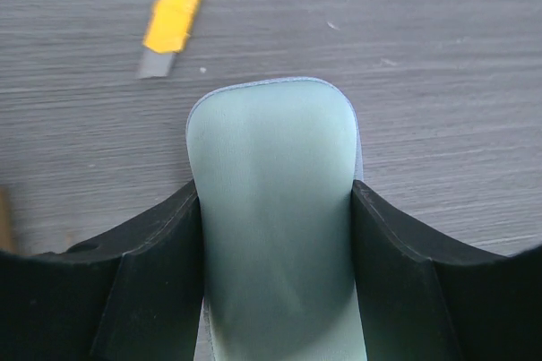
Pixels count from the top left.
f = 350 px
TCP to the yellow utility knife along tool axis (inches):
5
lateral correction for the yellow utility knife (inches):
left: 3
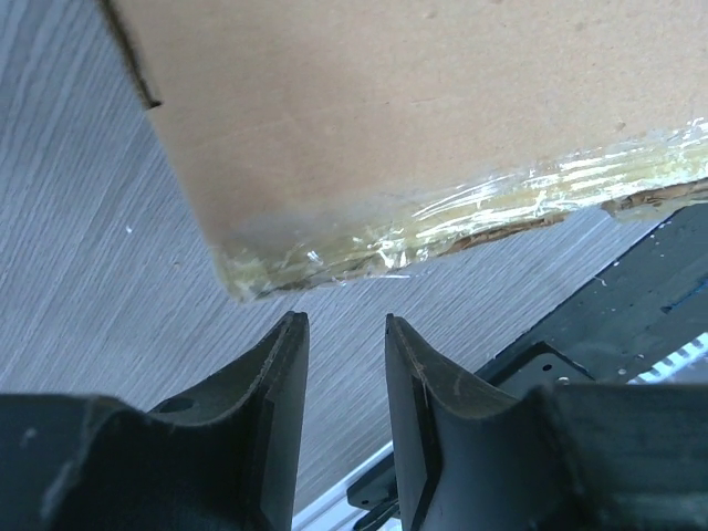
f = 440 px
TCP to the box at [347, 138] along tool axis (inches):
1
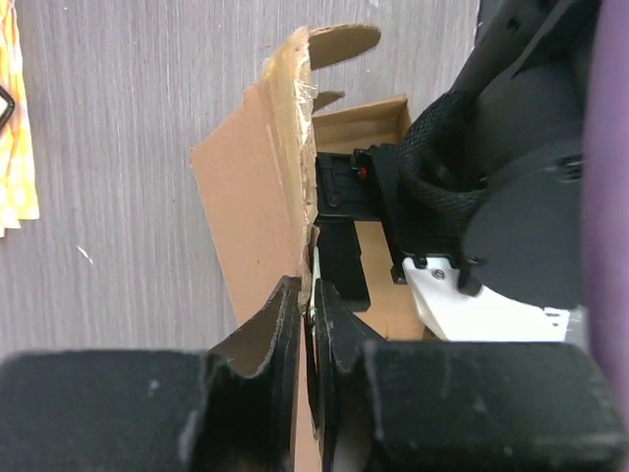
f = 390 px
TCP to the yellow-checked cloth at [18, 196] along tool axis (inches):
8
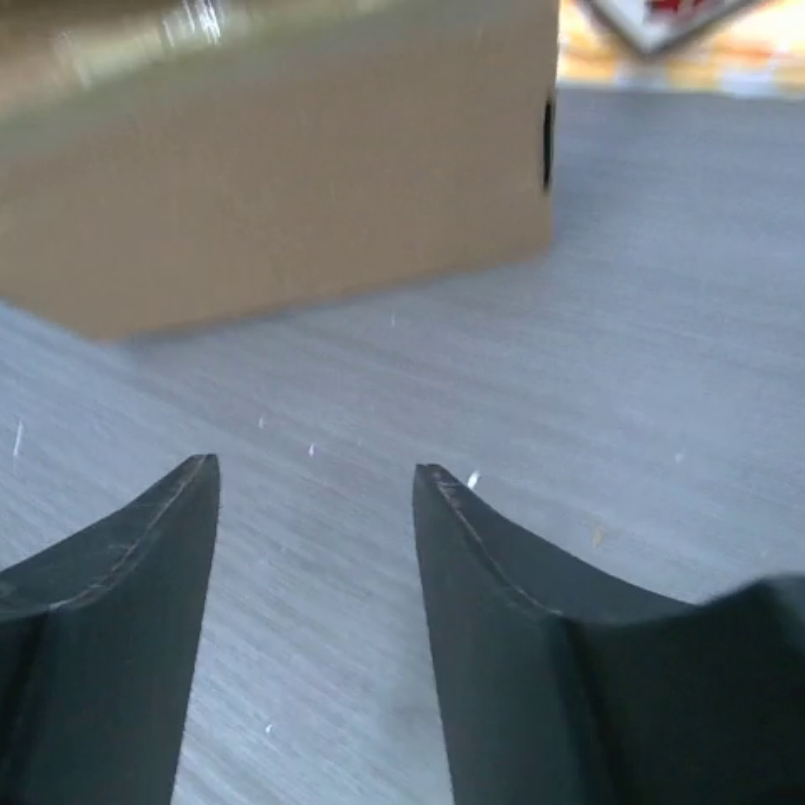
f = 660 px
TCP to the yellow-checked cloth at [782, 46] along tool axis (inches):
9
